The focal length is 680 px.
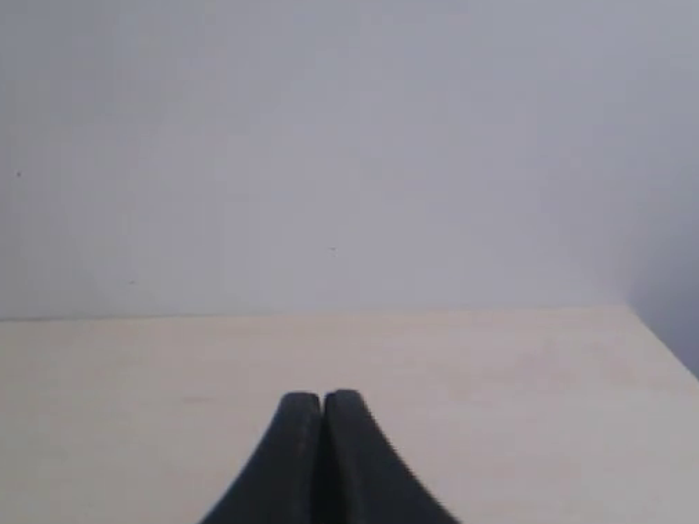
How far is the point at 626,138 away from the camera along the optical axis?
68.9 centimetres

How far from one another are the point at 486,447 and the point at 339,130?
12.37 inches

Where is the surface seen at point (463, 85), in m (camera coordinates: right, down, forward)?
(0.106, -0.166, 0.643)

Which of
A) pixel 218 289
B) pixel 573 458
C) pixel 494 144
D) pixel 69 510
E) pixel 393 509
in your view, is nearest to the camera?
pixel 393 509

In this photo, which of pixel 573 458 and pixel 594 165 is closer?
pixel 573 458

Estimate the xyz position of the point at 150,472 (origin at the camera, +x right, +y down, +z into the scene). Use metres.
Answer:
(-0.157, 0.165, 0.533)

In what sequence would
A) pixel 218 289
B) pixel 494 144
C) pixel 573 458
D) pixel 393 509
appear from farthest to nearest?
1. pixel 218 289
2. pixel 494 144
3. pixel 573 458
4. pixel 393 509

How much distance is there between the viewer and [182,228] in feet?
2.248

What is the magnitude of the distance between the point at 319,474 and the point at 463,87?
591 mm

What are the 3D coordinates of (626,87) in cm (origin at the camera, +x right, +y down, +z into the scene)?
(26.1, -16.5, 66.2)

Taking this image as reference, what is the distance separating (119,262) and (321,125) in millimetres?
254

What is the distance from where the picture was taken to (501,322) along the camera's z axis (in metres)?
0.754

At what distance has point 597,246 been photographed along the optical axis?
0.749 m

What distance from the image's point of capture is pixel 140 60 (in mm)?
599

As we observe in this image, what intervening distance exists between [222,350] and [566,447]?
330mm

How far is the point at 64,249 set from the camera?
0.683 m

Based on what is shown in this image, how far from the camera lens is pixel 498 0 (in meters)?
0.609

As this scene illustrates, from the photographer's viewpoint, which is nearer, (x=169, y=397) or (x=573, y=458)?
(x=573, y=458)

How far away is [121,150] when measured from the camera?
637mm

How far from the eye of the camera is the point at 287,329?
2.367ft

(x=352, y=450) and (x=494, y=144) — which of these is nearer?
(x=352, y=450)

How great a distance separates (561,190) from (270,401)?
1.187 ft

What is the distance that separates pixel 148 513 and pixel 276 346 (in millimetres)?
232
